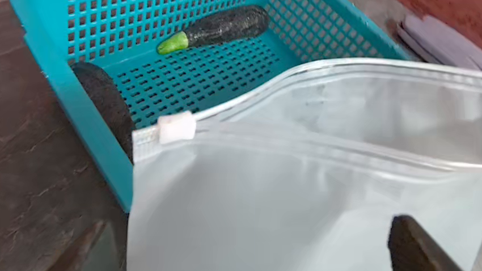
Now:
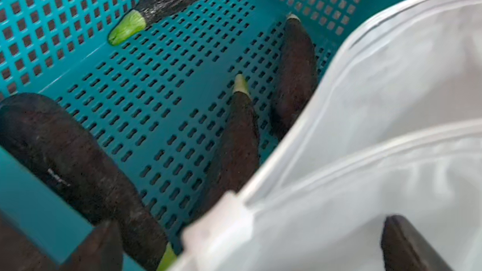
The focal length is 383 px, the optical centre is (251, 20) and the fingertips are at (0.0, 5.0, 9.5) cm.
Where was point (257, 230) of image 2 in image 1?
[197, 139]
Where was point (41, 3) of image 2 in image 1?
[120, 4]
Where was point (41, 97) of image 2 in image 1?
[101, 70]
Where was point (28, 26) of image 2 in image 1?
[106, 18]
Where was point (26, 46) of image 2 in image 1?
[101, 32]
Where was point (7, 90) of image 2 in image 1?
[78, 59]
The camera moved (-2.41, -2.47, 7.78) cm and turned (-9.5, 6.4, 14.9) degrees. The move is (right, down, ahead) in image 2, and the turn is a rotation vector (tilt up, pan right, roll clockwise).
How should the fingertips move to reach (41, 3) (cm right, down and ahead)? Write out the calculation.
Match in image 1: (120, 4)
Lens distortion: small
Without the rotation = (120, 4) rotated by (9.5, -6.4, -14.9) degrees = (60, -20)
Parallax in y = -20 - 3 = -23 px
Pixels from centre = -20 - 20 = -40 px
Depth = (focal length * move down - pixels from centre * move ahead) / parallax = (383 * (-2.47) - (-40) * 7.78) / (-23) = (-946.01 - (-311.2)) / (-23) = -634.81 / (-23) = 27.6 cm
Right of the camera = (x - centre x) * depth / focal length = (41 - 251) * 27.6 / 383 = -15.1 cm
Down from the camera = (y - centre y) * depth / focal length = (3 - 20) * 27.6 / 383 = -1.2 cm
From the fingertips = (right, down, depth) - fingertips = (-15.1, -1.2, 27.6) - (0.0, 5.0, 9.5) = (-15.1, -6.2, 18.1) cm
Between the fingers? no
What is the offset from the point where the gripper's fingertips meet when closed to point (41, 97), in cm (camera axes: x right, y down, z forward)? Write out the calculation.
Match in image 1: (101, 70)
Lens distortion: small
Without the rotation = (101, 70) rotated by (9.5, -6.4, -14.9) degrees = (63, 51)
Parallax in y = 51 - 97 = -46 px
Pixels from centre = 51 - 20 = 31 px
Depth = (focal length * move down - pixels from centre * move ahead) / parallax = (383 * (-2.47) - 31 * 7.78) / (-46) = (-946.01 - 241.18) / (-46) = -1187.19 / (-46) = 25.8 cm
Right of the camera ≈ -14.1 cm
Down from the camera ≈ 4.9 cm
From the fingertips = (right, down, depth) - fingertips = (-14.1, 4.9, 25.8) - (0.0, 5.0, 9.5) = (-14.1, -0.1, 16.3) cm
Between the fingers? no
